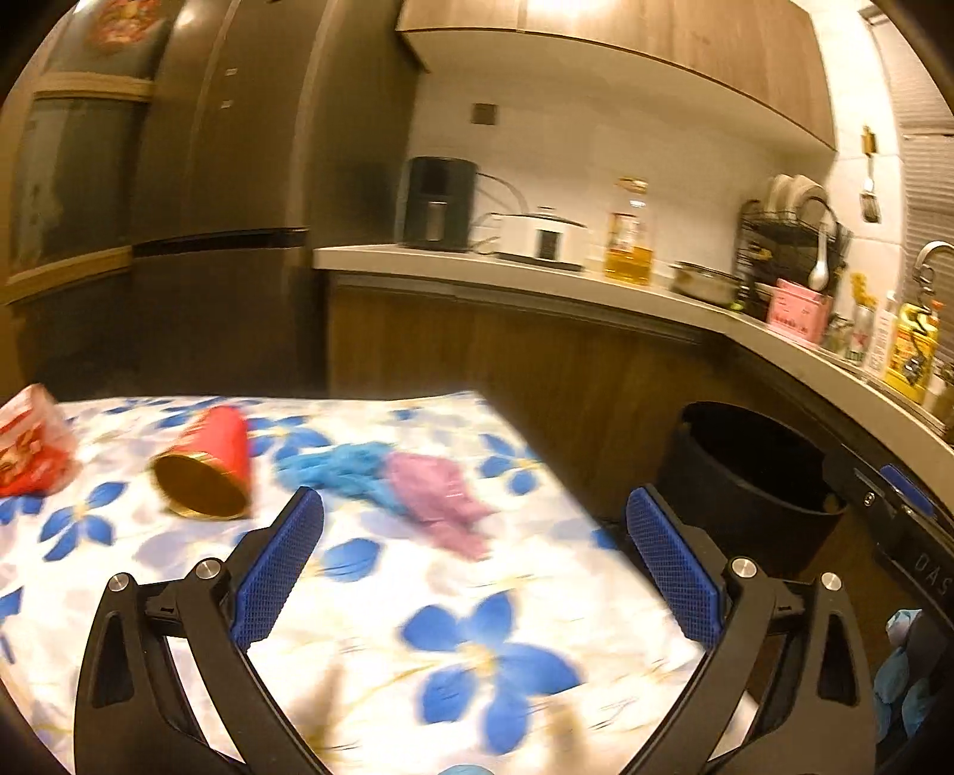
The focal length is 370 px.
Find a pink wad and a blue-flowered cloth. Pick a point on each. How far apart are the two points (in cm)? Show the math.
Pink wad: pixel (429, 485), depth ~ 24.7 cm
Blue-flowered cloth: pixel (405, 657), depth ~ 15.4 cm
Offset across the image ~ 7.5 cm
Depth offset = 24.7 - 15.4 = 9.3 cm
Total distance = sqrt(offset across the image**2 + depth offset**2) = sqrt(7.5**2 + 9.3**2) = 11.9 cm
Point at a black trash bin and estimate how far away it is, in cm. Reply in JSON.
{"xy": [763, 510], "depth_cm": 20.4}
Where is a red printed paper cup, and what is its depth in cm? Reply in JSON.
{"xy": [203, 474], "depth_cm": 19.4}
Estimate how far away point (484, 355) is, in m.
0.839
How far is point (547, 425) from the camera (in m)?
0.884
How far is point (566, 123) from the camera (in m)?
1.045
